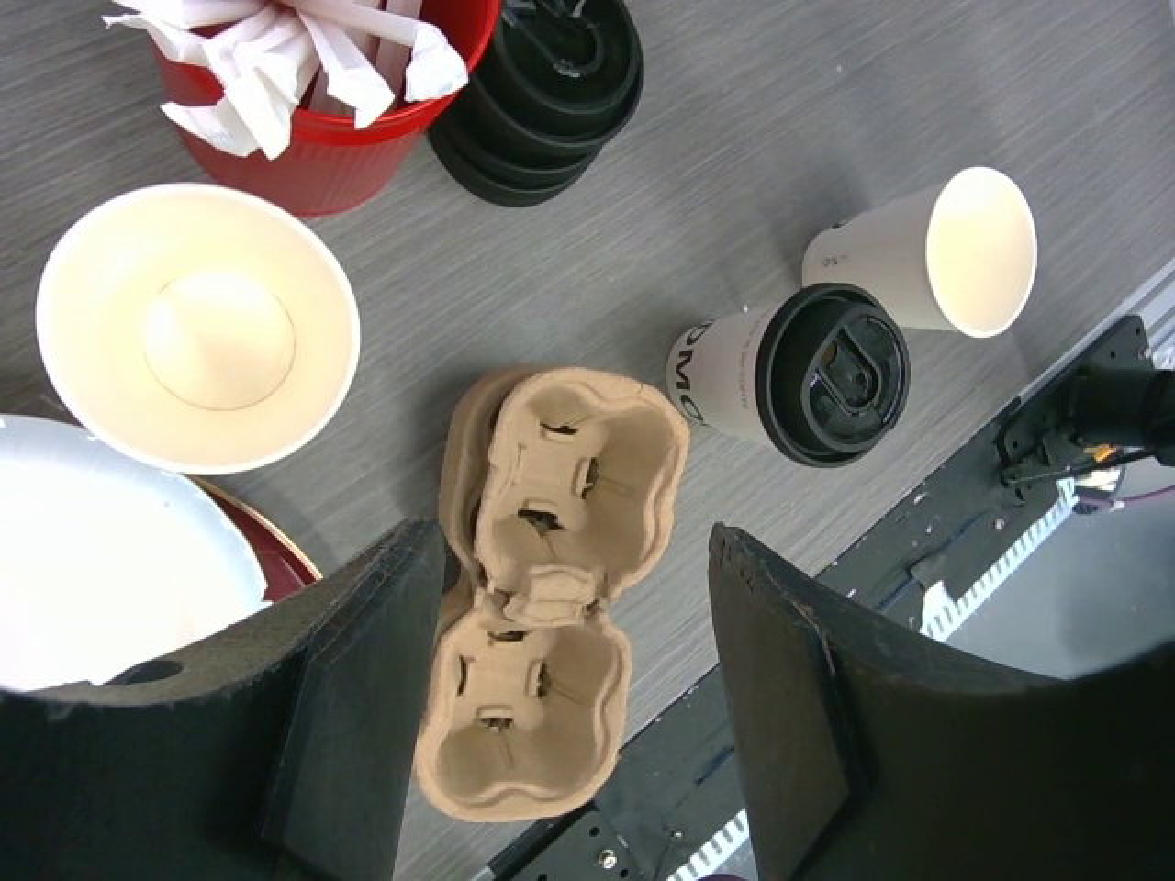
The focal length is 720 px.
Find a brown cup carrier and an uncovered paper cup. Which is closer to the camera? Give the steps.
Brown cup carrier: pixel (542, 608), depth ≈ 33.3 cm
Uncovered paper cup: pixel (955, 248), depth ≈ 39.6 cm
Compare the depths: 33.3 < 39.6
Closer to the camera: brown cup carrier
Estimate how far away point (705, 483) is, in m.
0.457
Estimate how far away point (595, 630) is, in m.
0.353
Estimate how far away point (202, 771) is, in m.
0.057
